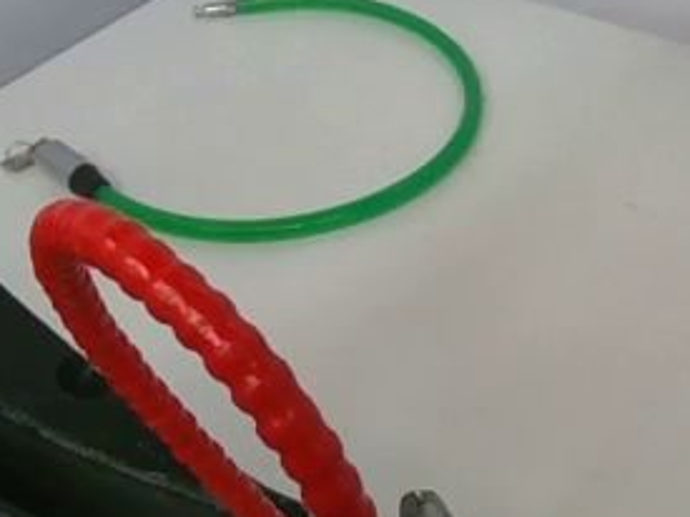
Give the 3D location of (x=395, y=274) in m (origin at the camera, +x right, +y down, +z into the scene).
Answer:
(0.028, 0.010, 0.595)

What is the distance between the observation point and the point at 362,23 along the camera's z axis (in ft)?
2.67

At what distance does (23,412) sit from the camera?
0.592 feet

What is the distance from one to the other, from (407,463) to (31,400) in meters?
0.33

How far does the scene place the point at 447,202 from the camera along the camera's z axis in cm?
63.9

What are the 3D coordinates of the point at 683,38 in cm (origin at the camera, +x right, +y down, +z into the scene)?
(23.3, -14.9, 75.5)

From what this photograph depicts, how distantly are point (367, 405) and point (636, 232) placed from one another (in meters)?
0.19

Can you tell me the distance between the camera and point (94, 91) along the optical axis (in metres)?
0.78

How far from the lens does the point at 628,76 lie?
72.1cm

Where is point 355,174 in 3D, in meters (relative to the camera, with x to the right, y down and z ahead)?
(0.007, -0.050, 0.670)

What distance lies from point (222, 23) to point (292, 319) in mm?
339

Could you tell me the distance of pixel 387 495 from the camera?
1.577 feet

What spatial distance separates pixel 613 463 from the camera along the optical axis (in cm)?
47.9

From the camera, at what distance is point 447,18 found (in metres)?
0.81

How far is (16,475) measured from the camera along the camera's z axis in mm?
185

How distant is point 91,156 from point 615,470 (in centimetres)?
40.7

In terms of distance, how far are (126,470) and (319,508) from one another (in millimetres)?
91
